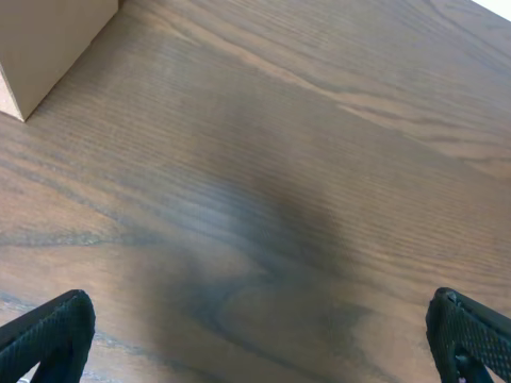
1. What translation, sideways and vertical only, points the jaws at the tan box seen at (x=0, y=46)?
Left by 13.4 cm, up by 6.5 cm.
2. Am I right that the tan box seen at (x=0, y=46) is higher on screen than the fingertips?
Yes.
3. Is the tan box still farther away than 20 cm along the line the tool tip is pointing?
No.
